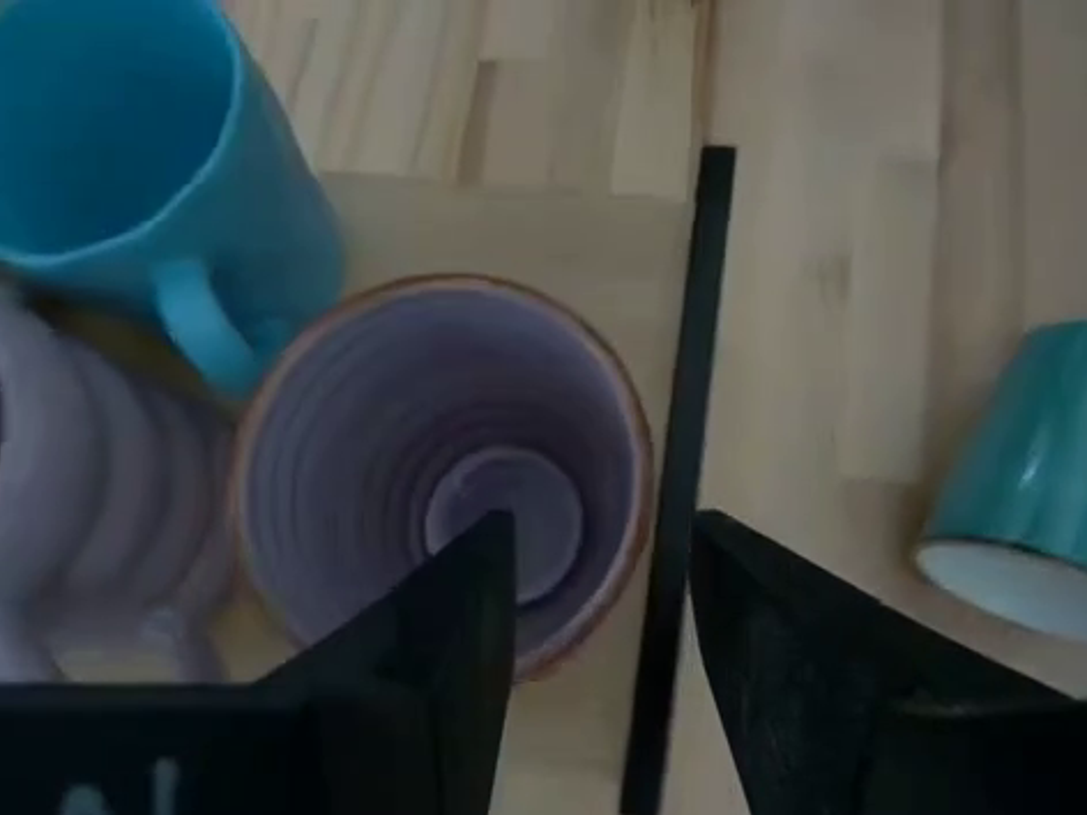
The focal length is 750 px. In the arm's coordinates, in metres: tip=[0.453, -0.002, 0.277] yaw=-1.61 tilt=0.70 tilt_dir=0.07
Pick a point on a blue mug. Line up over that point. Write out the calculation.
Blue mug: pixel (111, 169)
Where the gripper would land: (623, 624)
Error right in the image ≈ -0.153 m
Error up in the image ≈ 0.135 m
Image right, in the arm's axes = (cos(yaw), sin(yaw)) = (cos(-1.61), sin(-1.61)) = (-0.039, -0.999)
Image up, in the arm's axes = (-sin(yaw), cos(yaw)) = (0.999, -0.039)
Move = error right × image right + error up × image up = -0.153 × (-0.039, -0.999) + 0.135 × (0.999, -0.039) = (0.141, 0.148) m
New position = tip + move = (0.453, -0.002) + (0.141, 0.148) = (0.594, 0.146) m
Distance to move = √(0.141² + 0.148²) = 0.204 m
Already lined up (within 0.02 m)? 0.204 ≥ 0.02, so no
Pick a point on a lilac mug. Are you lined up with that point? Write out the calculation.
Lilac mug: pixel (443, 410)
Where the gripper would land: (623, 624)
Error right in the image ≈ -0.044 m
Error up in the image ≈ 0.049 m
Image right, in the arm's axes = (cos(yaw), sin(yaw)) = (cos(-1.61), sin(-1.61)) = (-0.039, -0.999)
Image up, in the arm's axes = (-sin(yaw), cos(yaw)) = (0.999, -0.039)
Move = error right × image right + error up × image up = -0.044 × (-0.039, -0.999) + 0.049 × (0.999, -0.039) = (0.051, 0.042) m
New position = tip + move = (0.453, -0.002) + (0.051, 0.042) = (0.504, 0.040) m
Distance to move = √(0.051² + 0.042²) = 0.066 m
Lined up (within 0.02 m)? 0.066 ≥ 0.02, so no
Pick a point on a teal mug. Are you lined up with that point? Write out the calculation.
Teal mug: pixel (1058, 526)
Where the gripper would land: (623, 624)
Error right in the image ≈ 0.168 m
Error up in the image ≈ 0.039 m
Image right, in the arm's axes = (cos(yaw), sin(yaw)) = (cos(-1.61), sin(-1.61)) = (-0.039, -0.999)
Image up, in the arm's axes = (-sin(yaw), cos(yaw)) = (0.999, -0.039)
Move = error right × image right + error up × image up = 0.168 × (-0.039, -0.999) + 0.039 × (0.999, -0.039) = (0.032, -0.169) m
New position = tip + move = (0.453, -0.002) + (0.032, -0.169) = (0.485, -0.171) m
Distance to move = √(0.032² + (-0.169)²) = 0.172 m
Lined up (within 0.02 m)? 0.172 ≥ 0.02, so no
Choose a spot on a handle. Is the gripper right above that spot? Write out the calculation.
Handle: pixel (203, 332)
Where the gripper would land: (623, 624)
Error right in the image ≈ -0.098 m
Error up in the image ≈ 0.062 m
Image right, in the arm's axes = (cos(yaw), sin(yaw)) = (cos(-1.61), sin(-1.61)) = (-0.039, -0.999)
Image up, in the arm's axes = (-sin(yaw), cos(yaw)) = (0.999, -0.039)
Move = error right × image right + error up × image up = -0.098 × (-0.039, -0.999) + 0.062 × (0.999, -0.039) = (0.066, 0.095) m
New position = tip + move = (0.453, -0.002) + (0.066, 0.095) = (0.519, 0.093) m
Distance to move = √(0.066² + 0.095²) = 0.116 m
Lined up (within 0.02 m)? 0.116 ≥ 0.02, so no
